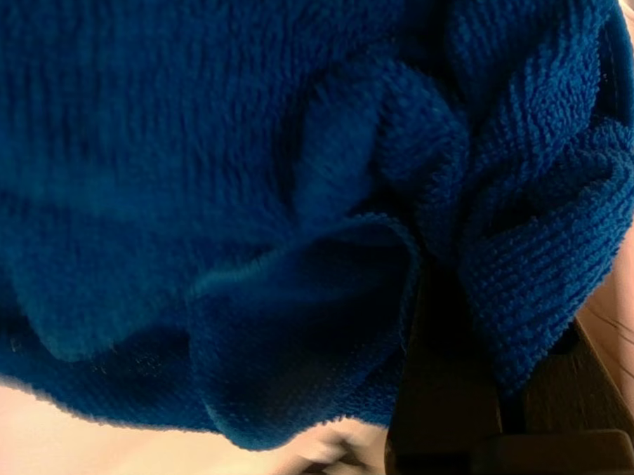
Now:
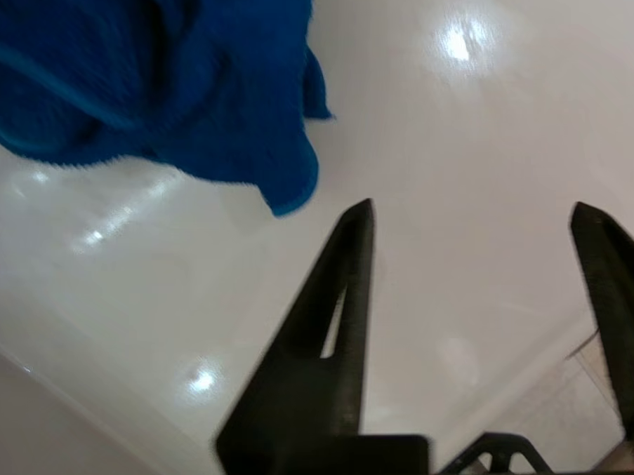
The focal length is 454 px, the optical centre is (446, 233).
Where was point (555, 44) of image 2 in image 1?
out of view
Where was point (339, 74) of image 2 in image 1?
out of view
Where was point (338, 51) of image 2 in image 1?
out of view
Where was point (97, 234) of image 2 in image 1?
out of view
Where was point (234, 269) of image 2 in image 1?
out of view
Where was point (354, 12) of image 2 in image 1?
out of view
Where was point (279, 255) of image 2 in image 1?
out of view
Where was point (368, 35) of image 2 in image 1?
out of view
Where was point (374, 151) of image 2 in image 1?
out of view
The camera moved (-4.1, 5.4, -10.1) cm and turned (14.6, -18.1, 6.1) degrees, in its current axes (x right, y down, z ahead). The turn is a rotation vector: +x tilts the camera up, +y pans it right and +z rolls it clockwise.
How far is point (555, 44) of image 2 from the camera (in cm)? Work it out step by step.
Match in image 1: out of view, so can't triangulate
Depth by eye: about 23.8 cm
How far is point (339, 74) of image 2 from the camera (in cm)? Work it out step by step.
Match in image 1: out of view, so can't triangulate
Depth by eye: about 21.6 cm
